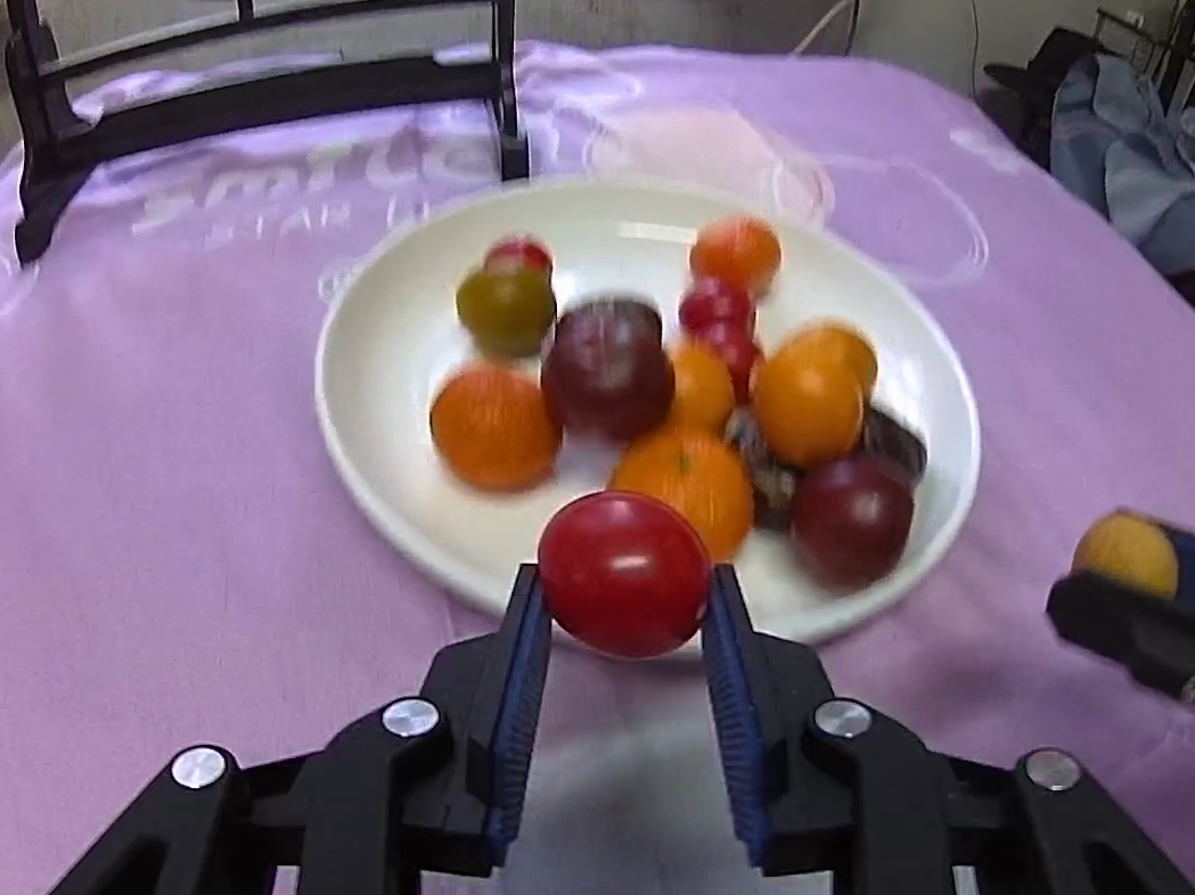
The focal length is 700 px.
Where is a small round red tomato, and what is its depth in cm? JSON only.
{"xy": [712, 300], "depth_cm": 28.4}
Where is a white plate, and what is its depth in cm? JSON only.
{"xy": [395, 341], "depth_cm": 26.9}
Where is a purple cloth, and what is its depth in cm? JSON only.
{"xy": [73, 541], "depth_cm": 20.2}
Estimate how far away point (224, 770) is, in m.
0.064
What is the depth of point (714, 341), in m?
0.265
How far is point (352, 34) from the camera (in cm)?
89.3
